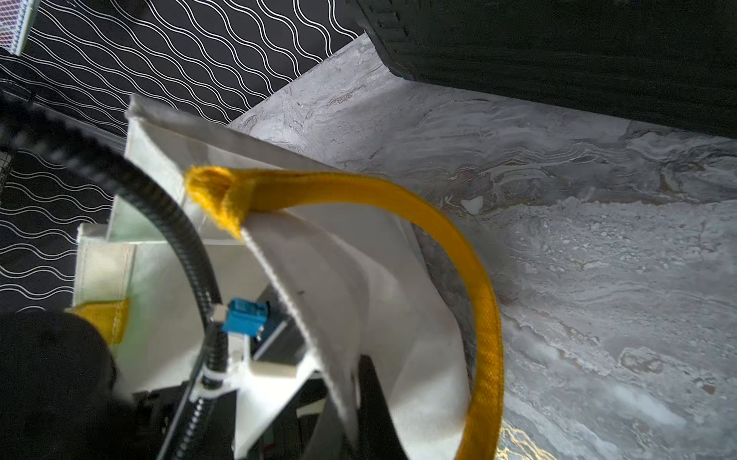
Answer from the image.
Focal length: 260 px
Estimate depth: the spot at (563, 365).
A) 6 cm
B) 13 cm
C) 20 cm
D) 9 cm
C) 20 cm
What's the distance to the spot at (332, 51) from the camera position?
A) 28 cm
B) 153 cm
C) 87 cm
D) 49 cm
D) 49 cm
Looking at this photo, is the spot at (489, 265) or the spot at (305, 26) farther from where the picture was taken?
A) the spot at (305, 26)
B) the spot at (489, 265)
A) the spot at (305, 26)
